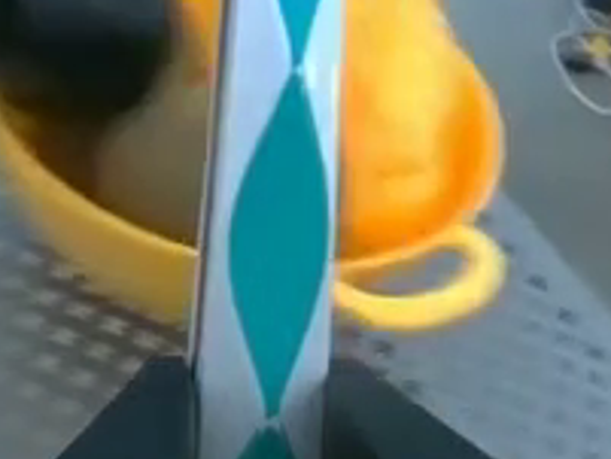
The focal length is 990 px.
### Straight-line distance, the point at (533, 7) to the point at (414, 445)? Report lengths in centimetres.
They're about 269.5cm apart.

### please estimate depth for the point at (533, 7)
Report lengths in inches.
The point at (533, 7) sits about 104.4in away.

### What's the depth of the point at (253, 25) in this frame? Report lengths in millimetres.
I'd say 98mm.

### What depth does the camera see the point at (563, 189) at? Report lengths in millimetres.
I'd say 2133mm.

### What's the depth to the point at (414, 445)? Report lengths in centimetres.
About 8.5cm from the camera.

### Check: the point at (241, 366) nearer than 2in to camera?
no

